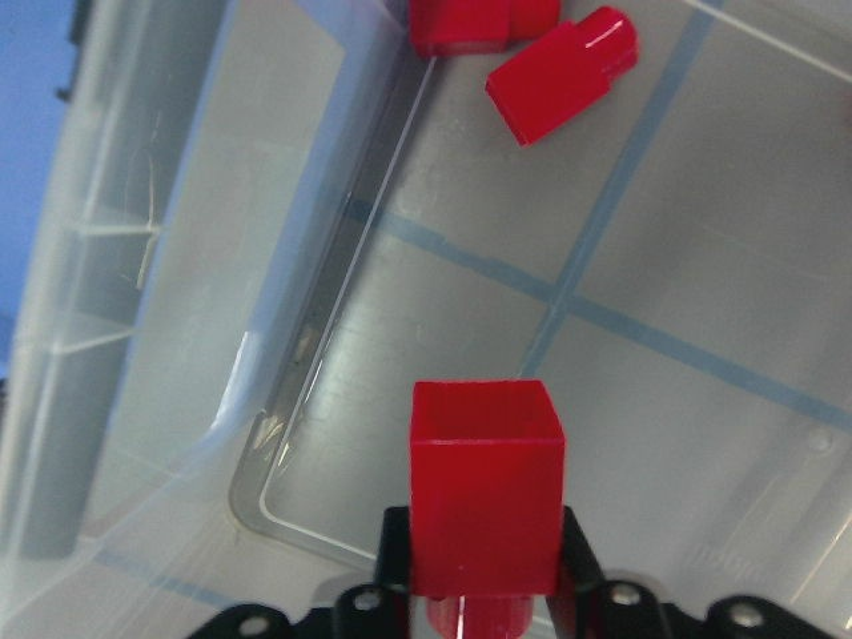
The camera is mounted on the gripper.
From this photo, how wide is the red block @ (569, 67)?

approximately 30 millimeters

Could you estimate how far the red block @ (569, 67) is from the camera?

approximately 231 millimeters

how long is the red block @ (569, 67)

approximately 58 millimeters

